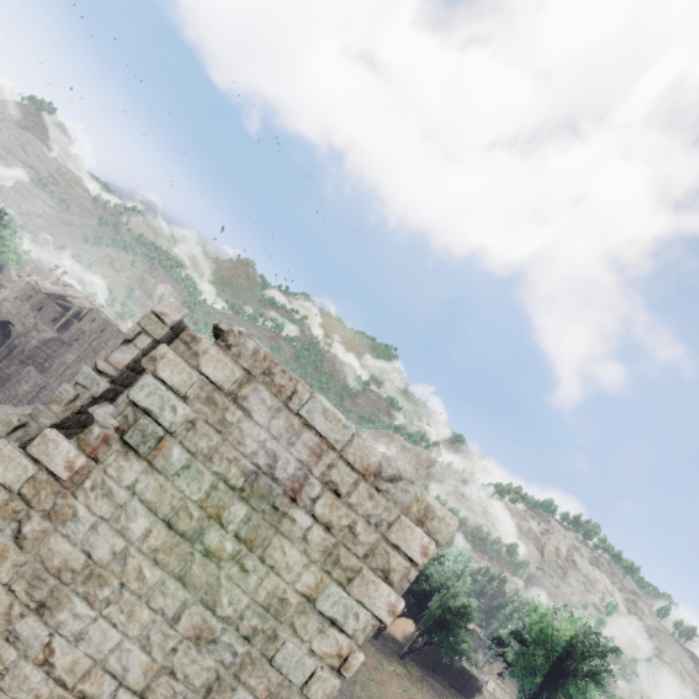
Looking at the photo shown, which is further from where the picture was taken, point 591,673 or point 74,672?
point 591,673

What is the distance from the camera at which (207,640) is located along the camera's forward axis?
5.36 m

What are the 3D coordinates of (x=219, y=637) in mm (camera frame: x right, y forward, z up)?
(-1619, 5405, -3572)

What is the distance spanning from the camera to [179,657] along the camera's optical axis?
5.26 metres

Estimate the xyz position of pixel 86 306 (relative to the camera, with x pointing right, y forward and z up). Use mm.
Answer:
(-33075, 56430, 5185)

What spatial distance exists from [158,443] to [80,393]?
169 inches

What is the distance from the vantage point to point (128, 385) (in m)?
10.5

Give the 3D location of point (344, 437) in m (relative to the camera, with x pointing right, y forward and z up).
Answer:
(-0.09, 6.15, -1.20)

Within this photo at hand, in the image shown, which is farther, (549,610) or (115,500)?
(549,610)

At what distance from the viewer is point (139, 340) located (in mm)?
9428

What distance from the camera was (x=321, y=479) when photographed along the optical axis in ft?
19.7

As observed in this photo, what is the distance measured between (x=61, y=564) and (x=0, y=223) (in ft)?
224

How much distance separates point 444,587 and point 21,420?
46.1 metres

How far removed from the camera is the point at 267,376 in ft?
19.8

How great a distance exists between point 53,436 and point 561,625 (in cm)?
4436

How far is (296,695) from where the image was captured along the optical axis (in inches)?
218

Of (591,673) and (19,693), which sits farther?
(591,673)

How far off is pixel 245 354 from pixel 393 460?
244 centimetres

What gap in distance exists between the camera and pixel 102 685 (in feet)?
16.4

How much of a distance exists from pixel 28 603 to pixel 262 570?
273cm

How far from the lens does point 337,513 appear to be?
6010 mm
